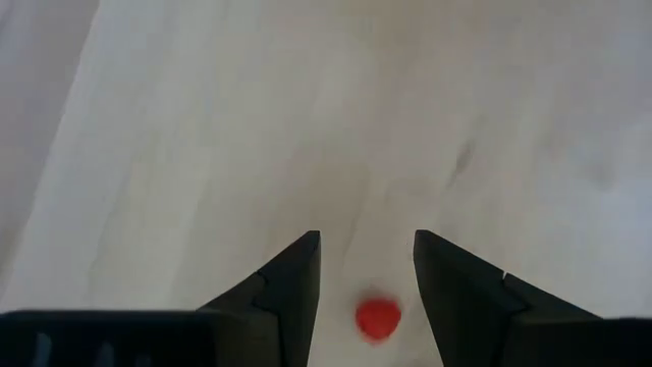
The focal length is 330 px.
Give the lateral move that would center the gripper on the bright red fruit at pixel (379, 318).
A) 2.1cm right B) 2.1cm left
A
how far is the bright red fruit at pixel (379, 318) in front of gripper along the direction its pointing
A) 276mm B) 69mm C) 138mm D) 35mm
B
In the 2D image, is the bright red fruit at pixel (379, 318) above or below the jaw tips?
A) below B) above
A
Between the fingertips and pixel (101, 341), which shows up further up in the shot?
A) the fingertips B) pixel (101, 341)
A
